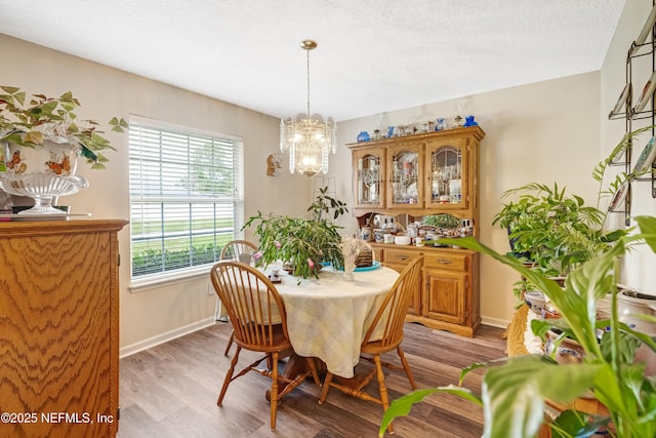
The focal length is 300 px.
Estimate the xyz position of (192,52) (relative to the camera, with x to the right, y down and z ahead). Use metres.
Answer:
(-1.08, -1.32, 2.41)

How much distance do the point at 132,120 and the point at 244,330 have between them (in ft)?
7.31

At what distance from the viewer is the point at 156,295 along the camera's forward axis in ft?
9.72

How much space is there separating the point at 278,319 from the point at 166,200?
188 cm

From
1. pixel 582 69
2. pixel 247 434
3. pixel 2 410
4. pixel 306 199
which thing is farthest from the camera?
pixel 306 199

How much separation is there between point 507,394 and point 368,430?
5.84 feet

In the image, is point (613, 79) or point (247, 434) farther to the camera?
point (613, 79)

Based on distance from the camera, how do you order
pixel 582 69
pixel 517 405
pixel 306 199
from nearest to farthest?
pixel 517 405, pixel 582 69, pixel 306 199

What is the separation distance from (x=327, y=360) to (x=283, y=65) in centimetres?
236

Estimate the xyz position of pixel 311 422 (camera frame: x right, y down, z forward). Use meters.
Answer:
(-0.10, 1.24, 1.86)

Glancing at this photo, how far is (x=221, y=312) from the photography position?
3.31 meters

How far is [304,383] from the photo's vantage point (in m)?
2.29

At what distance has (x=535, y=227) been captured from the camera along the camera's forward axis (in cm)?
159

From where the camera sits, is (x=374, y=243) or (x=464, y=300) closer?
(x=464, y=300)

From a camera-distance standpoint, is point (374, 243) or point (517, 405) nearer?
point (517, 405)

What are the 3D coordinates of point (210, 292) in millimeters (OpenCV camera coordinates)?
(-1322, 831, 3430)

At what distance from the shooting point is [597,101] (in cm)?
280

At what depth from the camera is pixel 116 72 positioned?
8.80 feet

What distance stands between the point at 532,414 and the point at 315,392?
7.03ft

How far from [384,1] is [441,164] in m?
1.90

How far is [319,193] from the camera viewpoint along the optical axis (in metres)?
4.67

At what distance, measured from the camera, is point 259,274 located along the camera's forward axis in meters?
1.77

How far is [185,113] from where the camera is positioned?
3.18 m
